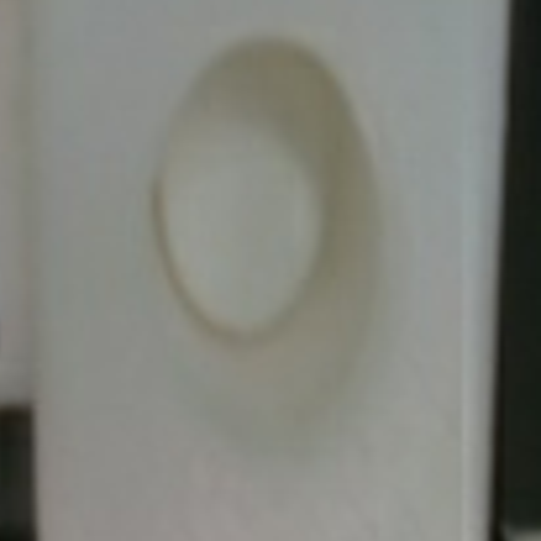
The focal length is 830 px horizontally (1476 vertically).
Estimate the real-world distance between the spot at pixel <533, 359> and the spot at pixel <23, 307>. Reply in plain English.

Looks like 0.138 meters.

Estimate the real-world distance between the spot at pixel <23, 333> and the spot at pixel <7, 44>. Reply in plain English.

Looks like 0.015 meters.

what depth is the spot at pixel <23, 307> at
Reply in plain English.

About 0.074 meters.

